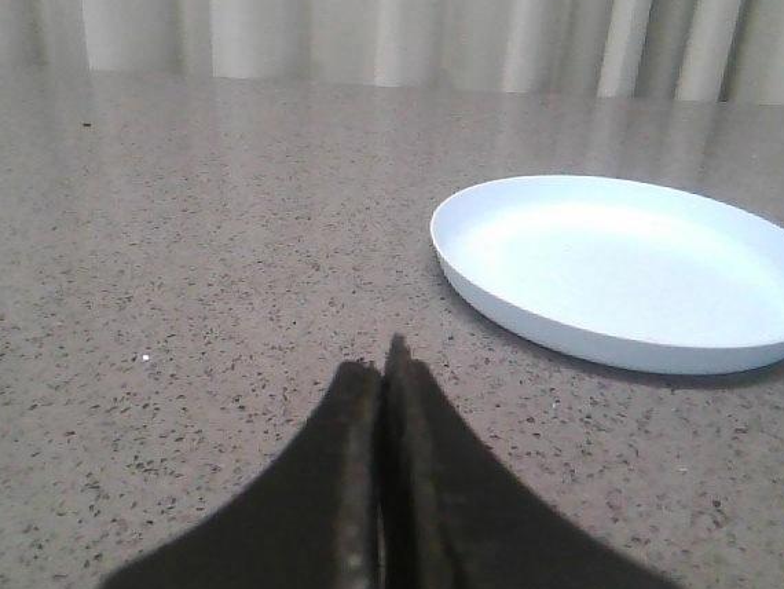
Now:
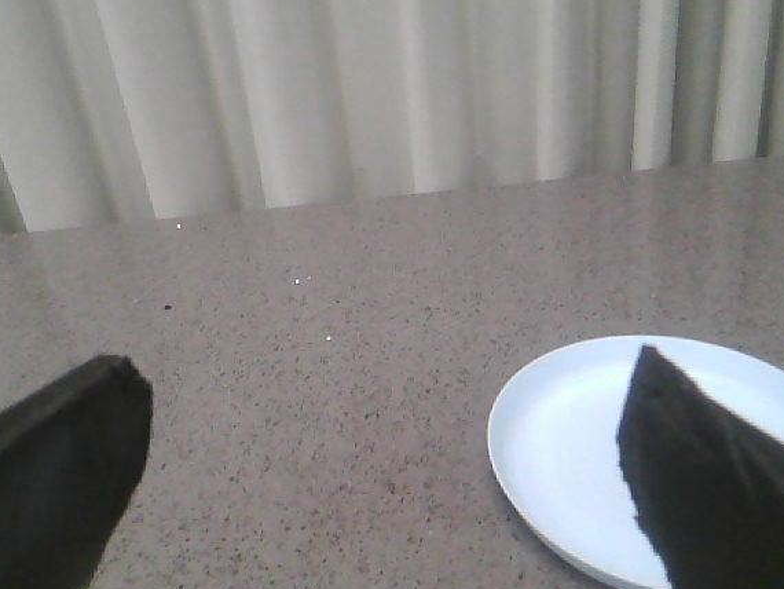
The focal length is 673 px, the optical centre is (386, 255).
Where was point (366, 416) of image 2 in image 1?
[296, 218]
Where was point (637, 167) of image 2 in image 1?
[601, 95]
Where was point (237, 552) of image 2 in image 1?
[127, 295]
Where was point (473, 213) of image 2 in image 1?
[433, 104]
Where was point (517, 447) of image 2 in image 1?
[460, 249]
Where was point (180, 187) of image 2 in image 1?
[121, 36]
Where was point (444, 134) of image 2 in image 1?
[414, 24]
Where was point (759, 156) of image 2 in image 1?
[721, 101]
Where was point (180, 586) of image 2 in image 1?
[53, 314]
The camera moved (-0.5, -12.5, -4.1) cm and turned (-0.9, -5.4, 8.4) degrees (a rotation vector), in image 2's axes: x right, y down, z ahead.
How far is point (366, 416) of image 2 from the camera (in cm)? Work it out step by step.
Match in image 1: (296, 218)
Lens distortion: small
Corrected for the turn = (296, 218) rotated by (0.9, 5.4, -8.4) degrees = (355, 217)
Parallax in y = 217 - 416 = -199 px
Pixels from centre = 217 - 255 = -38 px
Depth = (focal length * move down - pixels from centre * move ahead) / parallax = (673 * (-12.5) - (-38) * (-4.1)) / (-199) = (-8412.5 - 155.8) / (-199) = -8568.3 / (-199) = 43.1 cm
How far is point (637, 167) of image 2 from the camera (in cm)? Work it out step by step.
Match in image 1: (601, 95)
Lens distortion: small
Corrected for the turn = (601, 95) rotated by (0.9, 5.4, -8.4) degrees = (646, 43)
Parallax in y = 43 - 167 = -124 px
Pixels from centre = 43 - 255 = -212 px
Depth = (focal length * move down - pixels from centre * move ahead) / parallax = (673 * (-12.5) - (-212) * (-4.1)) / (-124) = (-8412.5 - 869.2) / (-124) = -9281.7 / (-124) = 74.9 cm
